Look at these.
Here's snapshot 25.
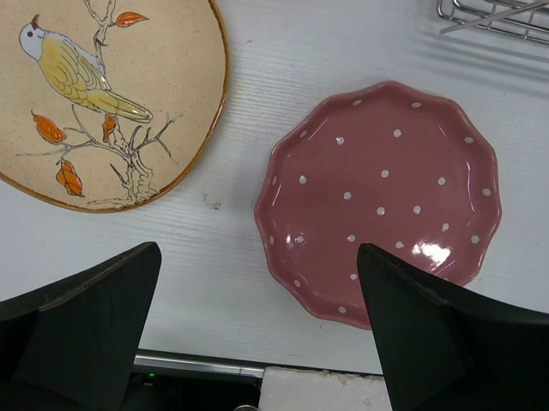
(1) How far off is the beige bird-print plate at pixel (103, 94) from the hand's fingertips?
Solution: about 18.2 cm
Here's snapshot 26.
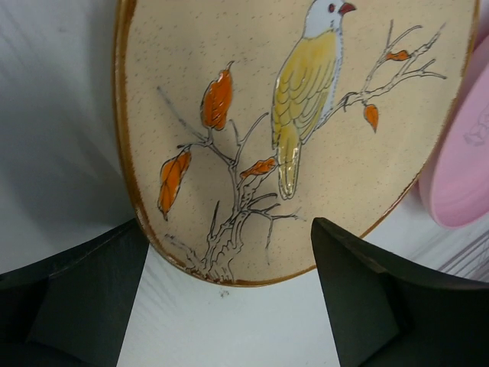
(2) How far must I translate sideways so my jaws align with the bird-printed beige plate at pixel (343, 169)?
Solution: right 6.9 cm
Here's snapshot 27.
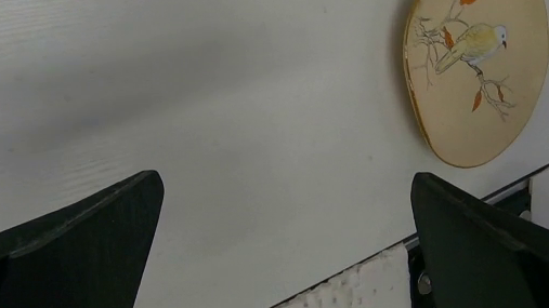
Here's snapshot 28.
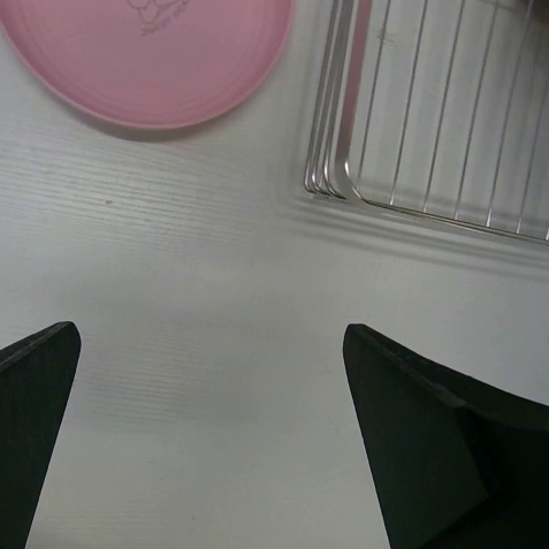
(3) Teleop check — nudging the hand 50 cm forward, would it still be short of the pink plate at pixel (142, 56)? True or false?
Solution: false
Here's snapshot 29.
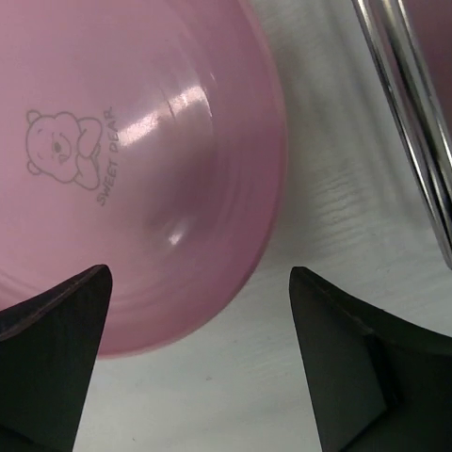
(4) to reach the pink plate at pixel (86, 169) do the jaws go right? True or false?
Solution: false
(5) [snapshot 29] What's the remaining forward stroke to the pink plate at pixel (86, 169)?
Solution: about 5.2 cm
